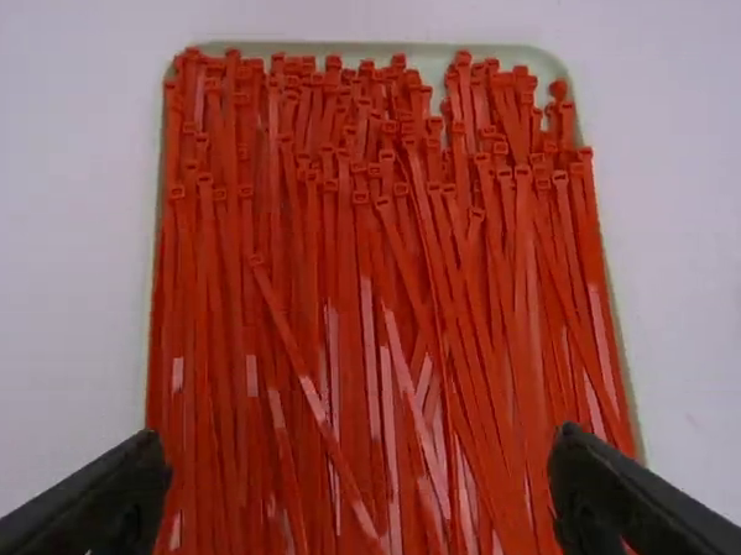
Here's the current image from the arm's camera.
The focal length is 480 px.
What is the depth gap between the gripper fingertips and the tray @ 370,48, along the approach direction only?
roughly 27.9 centimeters
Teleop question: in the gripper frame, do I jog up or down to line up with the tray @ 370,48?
up
